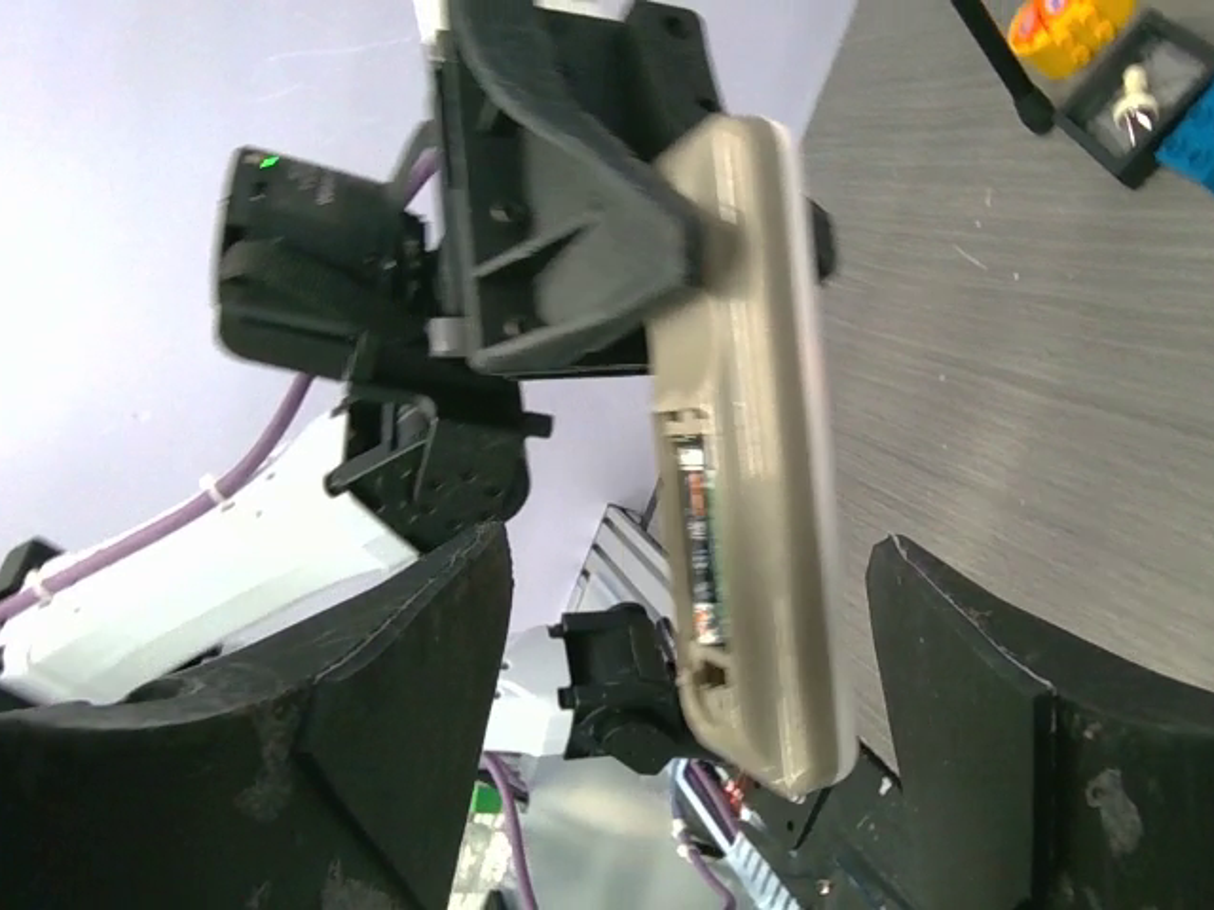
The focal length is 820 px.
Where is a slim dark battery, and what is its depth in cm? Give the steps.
Location: (697, 473)
Edge pixels: (693, 436), (709, 646)
Size in pixels = √((709 − 693)² + (646 − 436)²) = 211 px
Real size ≈ 4.2 cm
Distance from the camera = focal length × real size / size in pixels = 820 × 4.2 / 211 = 16.3 cm
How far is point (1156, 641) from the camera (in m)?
0.360
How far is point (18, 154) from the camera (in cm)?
55.0
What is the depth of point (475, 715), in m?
0.127
